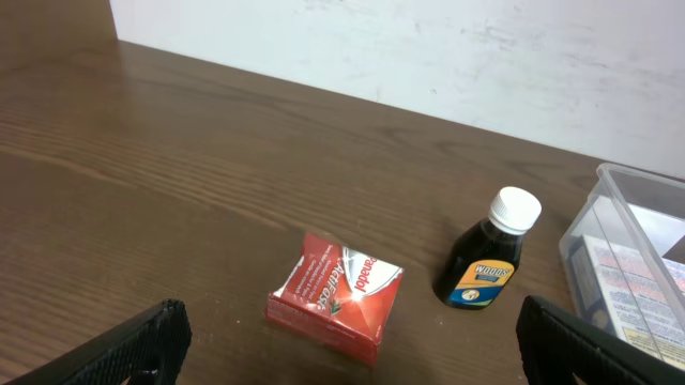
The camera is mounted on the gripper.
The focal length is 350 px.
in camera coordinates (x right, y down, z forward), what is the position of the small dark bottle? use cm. (10.4, 5.6, 26.2)
